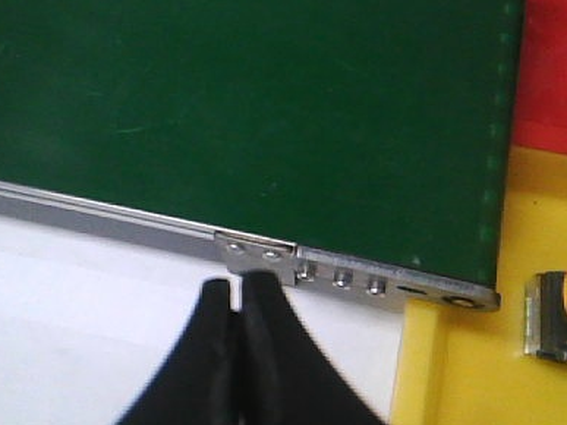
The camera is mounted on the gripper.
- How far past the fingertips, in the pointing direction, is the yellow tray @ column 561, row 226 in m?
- 0.208 m
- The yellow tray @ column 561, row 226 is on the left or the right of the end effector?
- Right
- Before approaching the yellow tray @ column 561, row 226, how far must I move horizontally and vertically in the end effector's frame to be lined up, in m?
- 0.155 m right and 0.091 m down
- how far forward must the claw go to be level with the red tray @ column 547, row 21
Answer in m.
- 0.283 m
